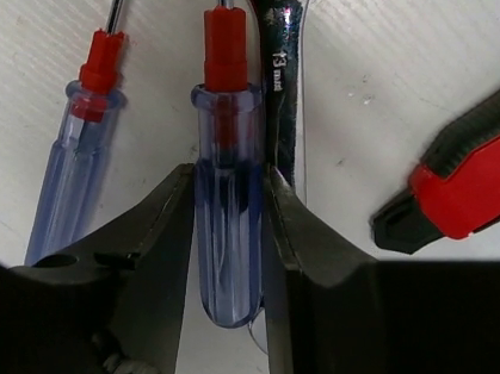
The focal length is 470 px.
If this photo were printed on thin paper and viewed from the back against a light, which side would the screwdriver at (x=78, y=159) be on, right or left?
[A] right
[B] left
=> A
For a person standing where the camera is and facing the same way, which hand, left or right, is farther from the screwdriver at (x=78, y=159)?
[A] right
[B] left
=> A
